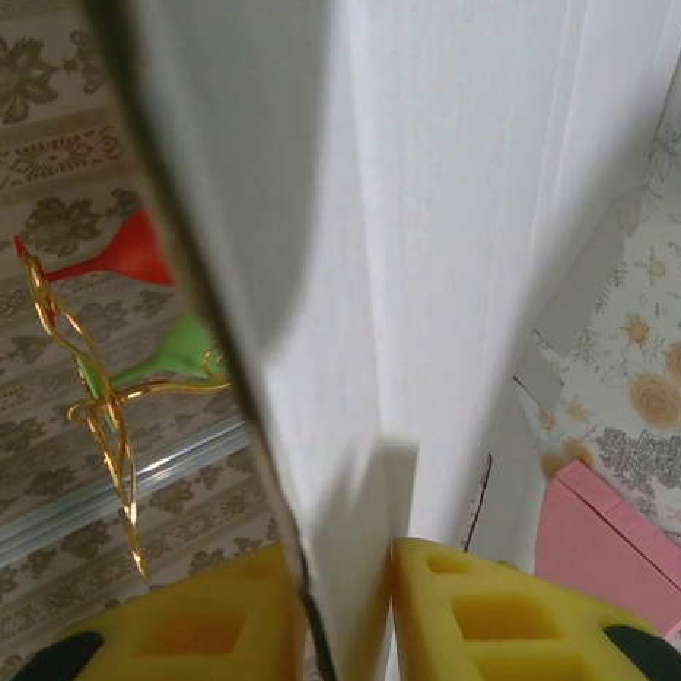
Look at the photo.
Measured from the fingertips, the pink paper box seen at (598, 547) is 43.8 cm away.
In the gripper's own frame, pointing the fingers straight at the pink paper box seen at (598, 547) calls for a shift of 20.9 cm right and 26.8 cm down.
